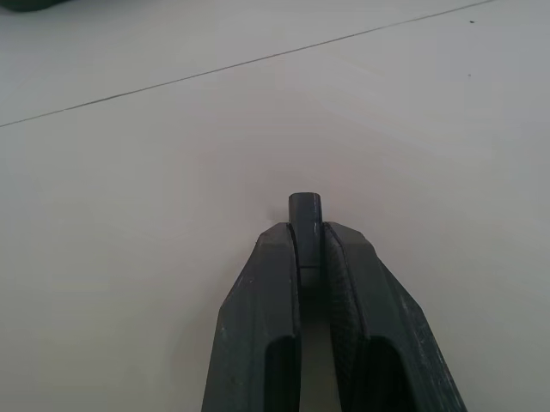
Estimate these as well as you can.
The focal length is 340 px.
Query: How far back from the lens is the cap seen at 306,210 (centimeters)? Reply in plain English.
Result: The distance from the camera to the cap seen at 306,210 is 9.6 cm.
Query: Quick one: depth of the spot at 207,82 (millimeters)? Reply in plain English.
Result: The spot at 207,82 sits 165 mm from the camera.
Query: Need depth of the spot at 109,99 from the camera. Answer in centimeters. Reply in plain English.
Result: From the lens, the spot at 109,99 is about 16.1 cm away.
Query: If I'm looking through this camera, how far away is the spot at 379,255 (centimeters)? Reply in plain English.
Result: The camera sees the spot at 379,255 at a depth of 9.3 cm.
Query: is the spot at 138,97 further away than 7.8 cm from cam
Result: Yes.
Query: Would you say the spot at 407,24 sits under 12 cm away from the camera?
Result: No.
